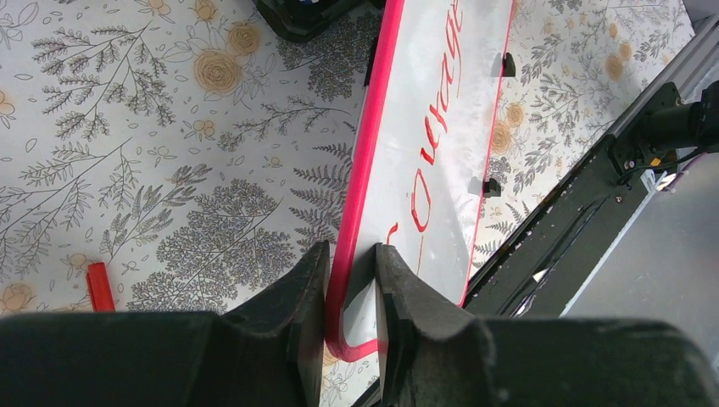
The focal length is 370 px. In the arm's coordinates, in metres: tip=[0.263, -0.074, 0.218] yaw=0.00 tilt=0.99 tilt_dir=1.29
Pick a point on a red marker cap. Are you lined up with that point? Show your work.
Red marker cap: pixel (98, 283)
Where the gripper would land if lowered straight down: (356, 253)
Gap right in the image ≈ -0.137 m
Gap up in the image ≈ -0.033 m
Image right, in the arm's axes = (cos(yaw), sin(yaw)) = (cos(0.00), sin(0.00)) = (1.000, 0.000)
Image up, in the arm's axes = (-sin(yaw), cos(yaw)) = (0.000, 1.000)
Move = gap right × image right + gap up × image up = -0.137 × (1.000, 0.000) + (-0.033) × (0.000, 1.000) = (-0.137, -0.033) m
Goal = tip + move = (0.263, -0.074) + (-0.137, -0.033) = (0.126, -0.107) m
Length of the move = √((-0.137)² + (-0.033)²) = 0.141 m
Lined up (within 0.02 m)? 0.141 ≥ 0.02, so no
